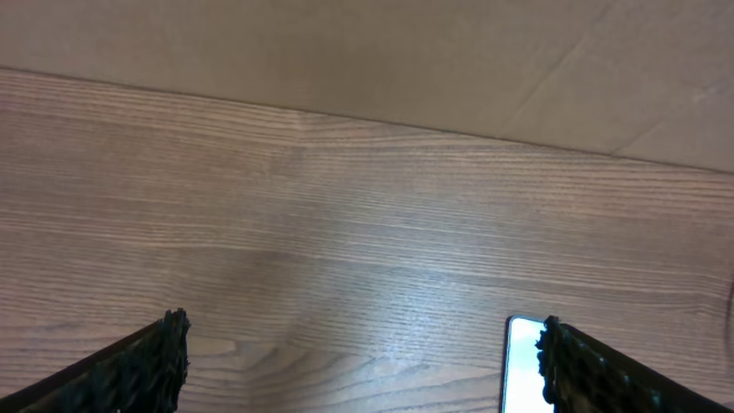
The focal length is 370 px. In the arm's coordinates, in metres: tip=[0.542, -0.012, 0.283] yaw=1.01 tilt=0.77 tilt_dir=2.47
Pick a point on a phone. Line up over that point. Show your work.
Phone: pixel (522, 361)
Where the gripper would land: (334, 330)
Offset right in the image: about 0.185 m
Offset up in the image: about -0.028 m
Image right, in the arm's axes = (cos(yaw), sin(yaw)) = (cos(1.01), sin(1.01)) = (0.532, 0.847)
Image up, in the arm's axes = (-sin(yaw), cos(yaw)) = (-0.847, 0.532)
Move = offset right * image right + offset up * image up = 0.185 * (0.532, 0.847) + (-0.028) * (-0.847, 0.532) = (0.122, 0.142) m
New position = tip + move = (0.542, -0.012) + (0.122, 0.142) = (0.664, 0.130) m
Length of the move = sqrt(0.122^2 + 0.142^2) = 0.187 m
Already lined up (within 0.02 m)? 0.187 >= 0.02, so no
